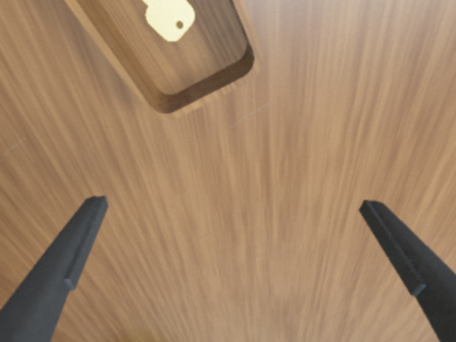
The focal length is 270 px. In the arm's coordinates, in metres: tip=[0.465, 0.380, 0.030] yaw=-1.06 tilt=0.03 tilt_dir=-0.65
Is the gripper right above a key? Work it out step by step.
Key: at (159, 4)
Where the gripper would land: (217, 95)
Gap right in the image ≈ -0.030 m
Gap up in the image ≈ 0.047 m
Image right, in the arm's axes = (cos(yaw), sin(yaw)) = (cos(-1.06), sin(-1.06)) = (0.489, -0.872)
Image up, in the arm's axes = (-sin(yaw), cos(yaw)) = (0.872, 0.489)
Move = gap right × image right + gap up × image up = -0.030 × (0.489, -0.872) + 0.047 × (0.872, 0.489) = (0.026, 0.049) m
Target = tip + move = (0.465, 0.380) + (0.026, 0.049) = (0.491, 0.429) m
Distance to move = √(0.026² + 0.049²) = 0.055 m
Lined up (within 0.02 m)? 0.055 ≥ 0.02, so no
